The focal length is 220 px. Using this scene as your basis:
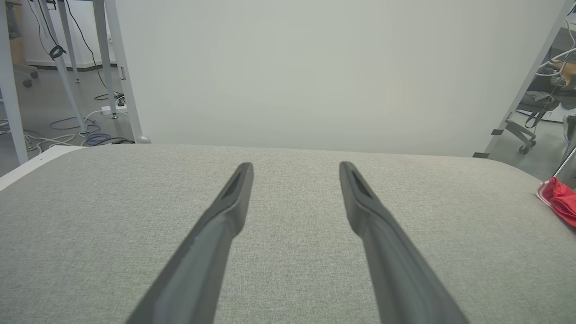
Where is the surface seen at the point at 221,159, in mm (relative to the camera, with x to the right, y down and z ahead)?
(-122, 9, 403)

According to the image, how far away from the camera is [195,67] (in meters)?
0.607

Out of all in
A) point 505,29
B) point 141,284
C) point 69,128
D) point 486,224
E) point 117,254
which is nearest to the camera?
point 141,284

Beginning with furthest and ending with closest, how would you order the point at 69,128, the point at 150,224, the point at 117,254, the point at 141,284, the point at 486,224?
1. the point at 69,128
2. the point at 486,224
3. the point at 150,224
4. the point at 117,254
5. the point at 141,284

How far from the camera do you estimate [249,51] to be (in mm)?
589

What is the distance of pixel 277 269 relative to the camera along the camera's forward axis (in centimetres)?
22.7

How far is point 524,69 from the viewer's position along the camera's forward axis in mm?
625

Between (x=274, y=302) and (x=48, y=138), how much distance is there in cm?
155.7

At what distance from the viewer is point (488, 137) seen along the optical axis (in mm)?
743

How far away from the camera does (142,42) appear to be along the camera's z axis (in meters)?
0.569

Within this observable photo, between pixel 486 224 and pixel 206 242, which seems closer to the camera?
pixel 206 242

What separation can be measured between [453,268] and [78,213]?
1.501 feet

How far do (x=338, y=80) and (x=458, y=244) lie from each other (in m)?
0.494

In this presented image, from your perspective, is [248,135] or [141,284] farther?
[248,135]

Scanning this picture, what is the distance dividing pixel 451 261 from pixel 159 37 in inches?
29.66

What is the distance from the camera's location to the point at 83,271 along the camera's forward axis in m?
0.204

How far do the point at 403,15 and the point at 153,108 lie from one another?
75.0 centimetres

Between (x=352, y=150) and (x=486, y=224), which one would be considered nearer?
(x=486, y=224)

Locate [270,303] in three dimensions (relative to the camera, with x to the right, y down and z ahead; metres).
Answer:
(-0.016, 0.137, 0.199)

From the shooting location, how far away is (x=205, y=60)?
59.8cm

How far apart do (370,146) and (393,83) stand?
21.6cm

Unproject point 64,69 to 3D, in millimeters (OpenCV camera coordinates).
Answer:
(-1111, -424, 1035)

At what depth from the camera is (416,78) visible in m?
0.636
